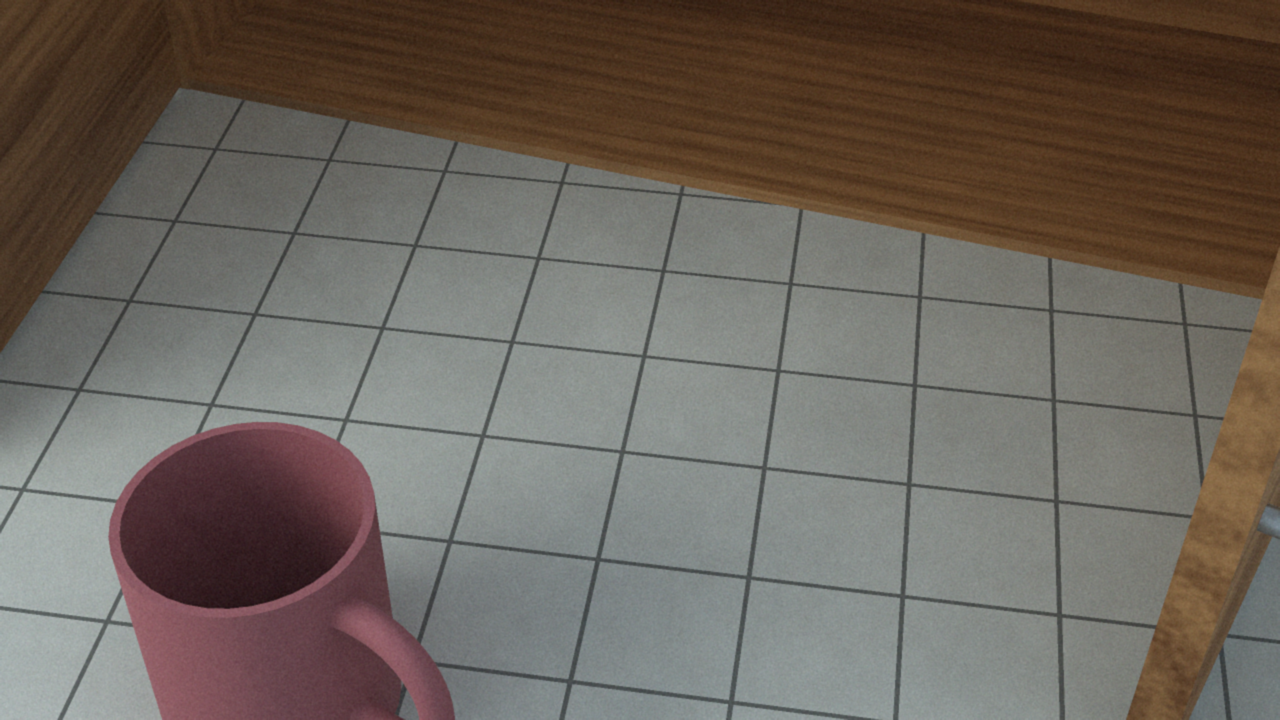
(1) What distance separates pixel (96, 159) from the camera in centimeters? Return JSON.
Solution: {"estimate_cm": 70.7}
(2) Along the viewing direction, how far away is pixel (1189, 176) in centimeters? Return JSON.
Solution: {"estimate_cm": 72.8}
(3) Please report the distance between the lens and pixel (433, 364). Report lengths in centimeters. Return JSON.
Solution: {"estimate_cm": 65.0}
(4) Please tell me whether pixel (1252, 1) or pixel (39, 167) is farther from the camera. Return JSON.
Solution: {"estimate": "pixel (1252, 1)"}
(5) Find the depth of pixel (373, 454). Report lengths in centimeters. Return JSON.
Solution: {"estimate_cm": 61.6}
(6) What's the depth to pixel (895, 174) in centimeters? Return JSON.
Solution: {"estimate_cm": 72.9}
